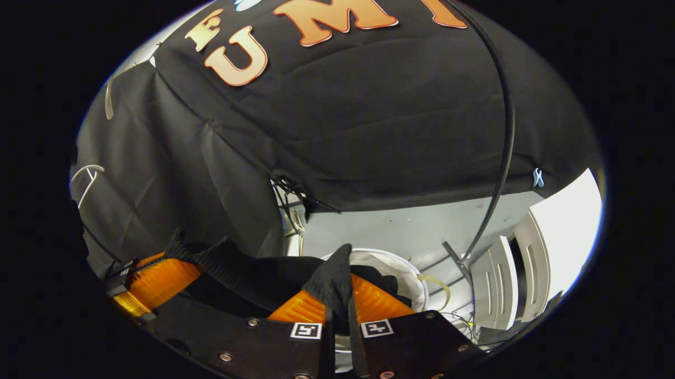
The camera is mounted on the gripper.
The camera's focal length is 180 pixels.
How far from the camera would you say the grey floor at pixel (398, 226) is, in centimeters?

124 cm.

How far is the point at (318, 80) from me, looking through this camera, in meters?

0.56 m.

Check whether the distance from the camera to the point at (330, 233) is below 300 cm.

Yep.

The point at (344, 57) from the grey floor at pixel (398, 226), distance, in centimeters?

121 cm.

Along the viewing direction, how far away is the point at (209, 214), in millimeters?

840 mm.

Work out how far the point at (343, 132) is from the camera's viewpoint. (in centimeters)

77 cm.

